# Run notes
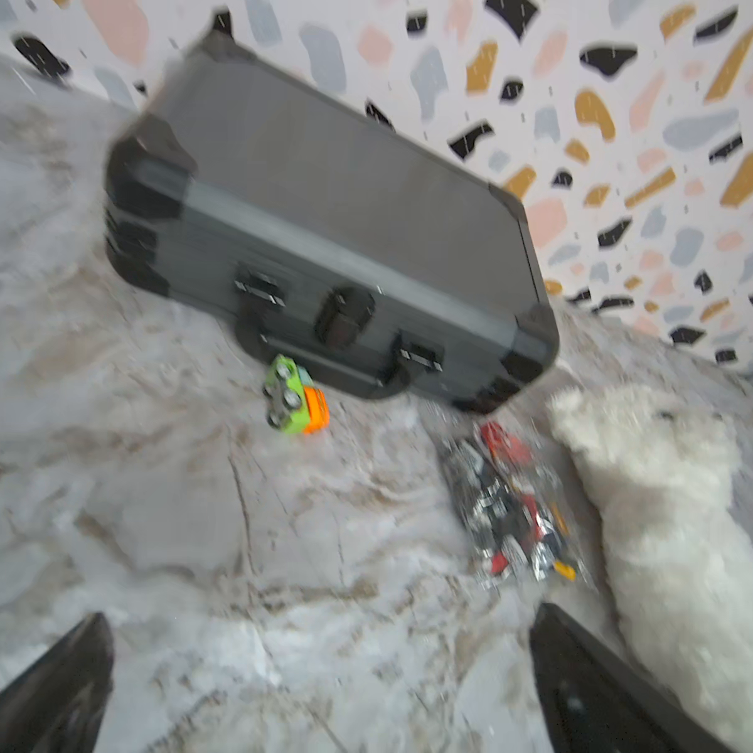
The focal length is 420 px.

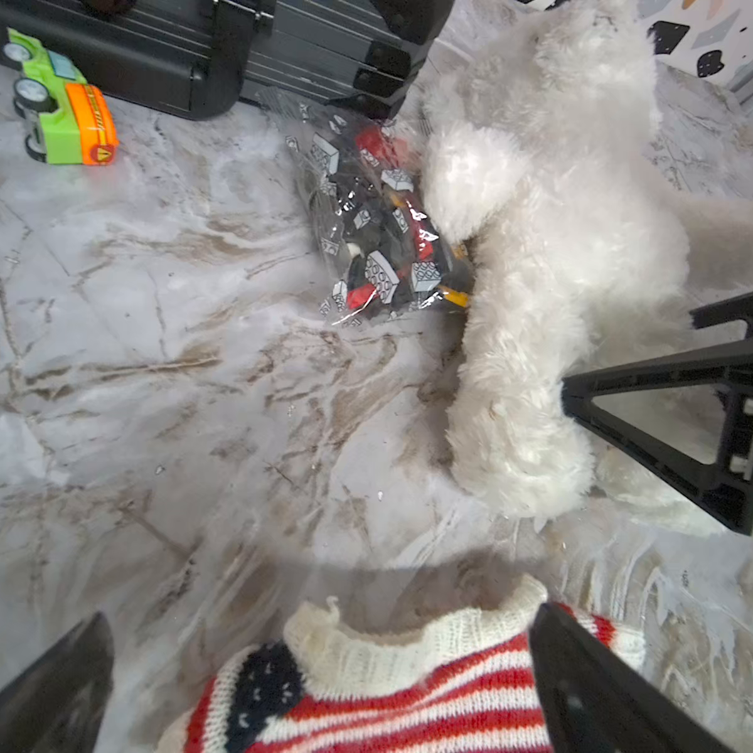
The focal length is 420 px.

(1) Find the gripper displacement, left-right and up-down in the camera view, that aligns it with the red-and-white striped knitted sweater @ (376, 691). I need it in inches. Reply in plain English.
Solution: Move 0.8 inches to the right and 2.4 inches down.
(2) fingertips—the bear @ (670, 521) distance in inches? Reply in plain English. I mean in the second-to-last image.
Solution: It measures 13.1 inches.
